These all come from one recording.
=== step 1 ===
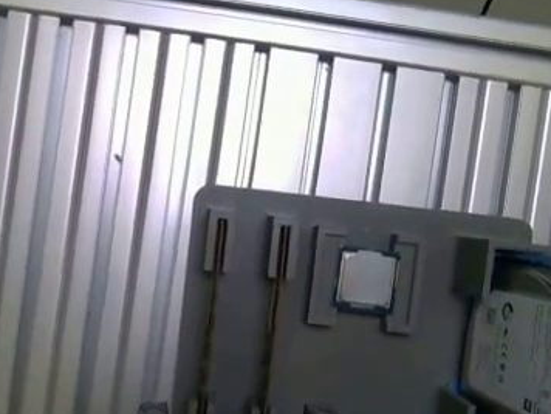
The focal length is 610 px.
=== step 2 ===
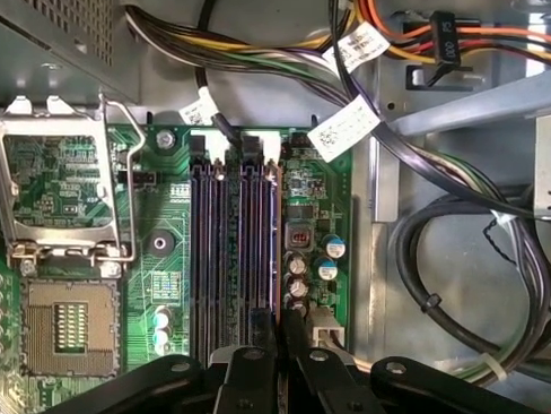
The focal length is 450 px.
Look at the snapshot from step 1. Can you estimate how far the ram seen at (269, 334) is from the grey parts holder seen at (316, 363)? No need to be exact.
3 cm
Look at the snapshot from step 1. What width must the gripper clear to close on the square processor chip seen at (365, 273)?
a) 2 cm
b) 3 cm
b) 3 cm
